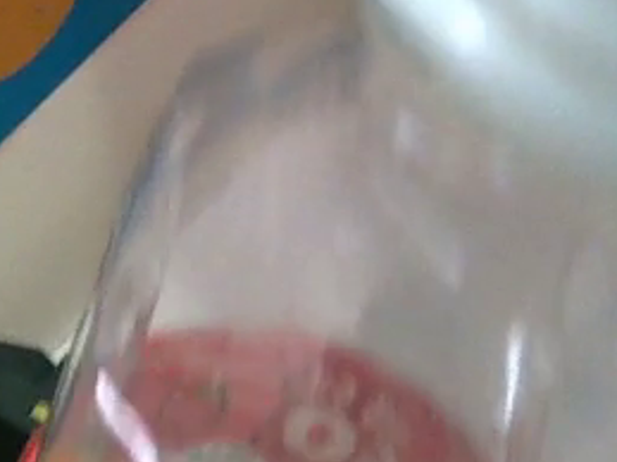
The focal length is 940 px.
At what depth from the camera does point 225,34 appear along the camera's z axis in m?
0.725

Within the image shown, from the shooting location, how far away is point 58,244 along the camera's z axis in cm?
73.8

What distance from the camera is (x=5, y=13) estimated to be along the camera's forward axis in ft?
2.045

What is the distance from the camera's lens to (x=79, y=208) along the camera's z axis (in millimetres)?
731
